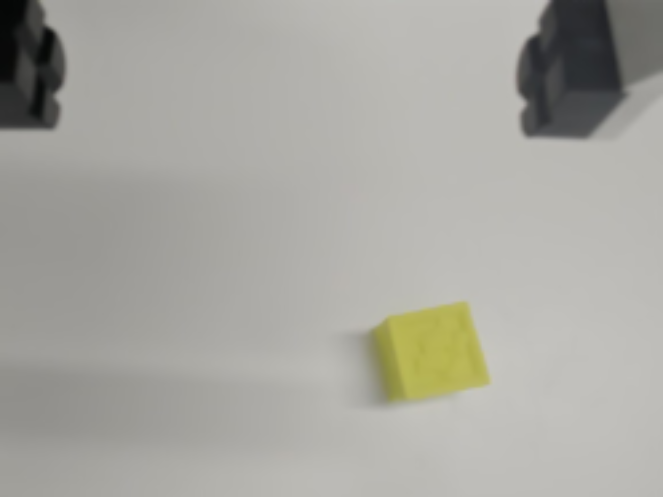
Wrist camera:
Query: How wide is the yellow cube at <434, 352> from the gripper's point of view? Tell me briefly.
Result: Somewhere near 0.073 meters.
